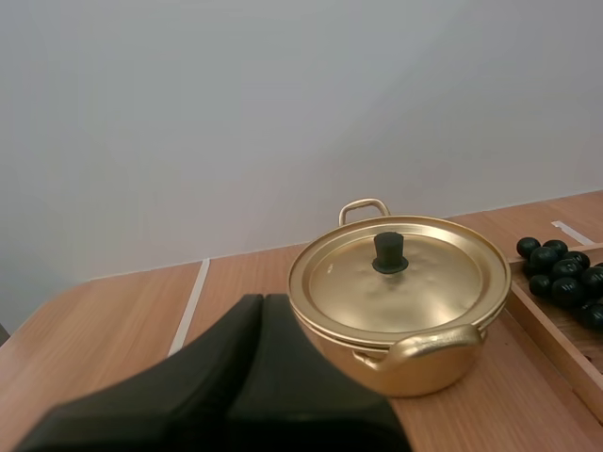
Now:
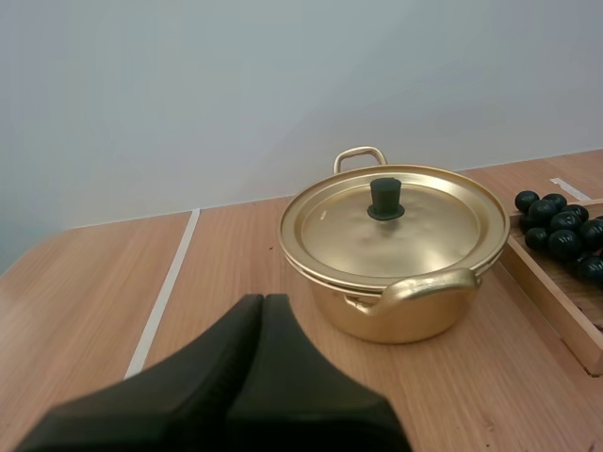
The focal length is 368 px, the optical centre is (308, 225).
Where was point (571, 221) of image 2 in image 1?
[572, 269]
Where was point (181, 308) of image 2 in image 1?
hidden
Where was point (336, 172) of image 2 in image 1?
[341, 224]
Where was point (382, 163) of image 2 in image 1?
[386, 214]
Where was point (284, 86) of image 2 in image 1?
[289, 142]
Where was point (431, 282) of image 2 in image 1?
[435, 339]
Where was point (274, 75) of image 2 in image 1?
[280, 133]
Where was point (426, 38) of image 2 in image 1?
[421, 94]
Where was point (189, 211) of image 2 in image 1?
[200, 261]
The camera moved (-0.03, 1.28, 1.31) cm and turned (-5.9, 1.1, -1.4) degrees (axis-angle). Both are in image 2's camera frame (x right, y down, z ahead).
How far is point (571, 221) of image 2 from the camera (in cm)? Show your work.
Same point in image 1: (572, 269)
Lens distortion: small
With the camera's turn undone = (572, 269) rotated by (5.9, -1.1, 1.4) degrees = (559, 237)
Parallax in y = 237 - 221 = 16 px
Pixels from centre = 237 - 225 = 12 px
Depth = (focal length * move down - pixels from centre * move ahead) / parallax = (368 * 1.28 - 12 * 1.31) / 16 = (471.04 - 15.72) / 16 = 455.32 / 16 = 28.5 cm
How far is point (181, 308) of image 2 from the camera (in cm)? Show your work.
Same point in image 1: hidden, so can't triangulate
Estimated depth ~ 33.7 cm
